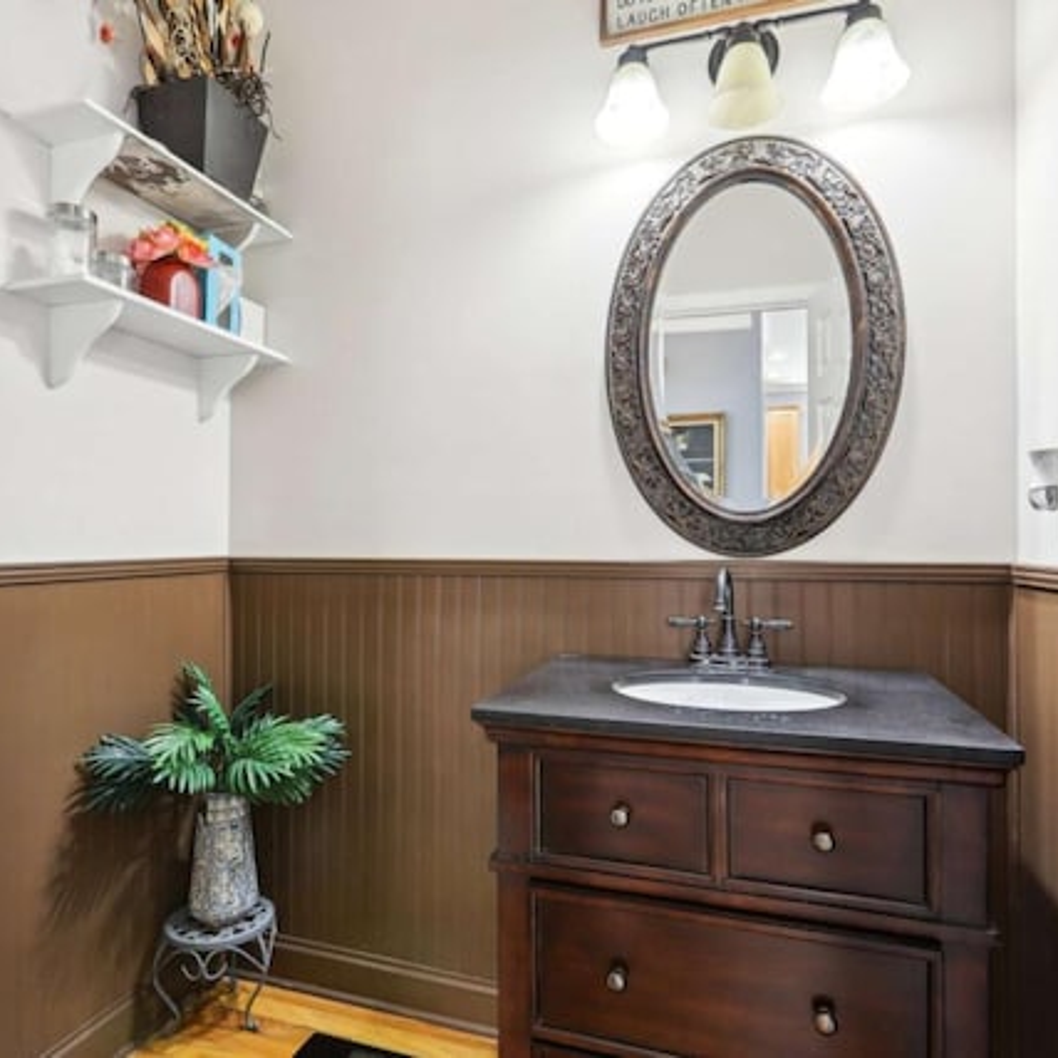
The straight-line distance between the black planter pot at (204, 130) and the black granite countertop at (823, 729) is 136cm.
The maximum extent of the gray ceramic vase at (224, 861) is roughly 23cm.
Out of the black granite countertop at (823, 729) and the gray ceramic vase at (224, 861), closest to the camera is the black granite countertop.
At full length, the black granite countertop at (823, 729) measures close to 70cm.
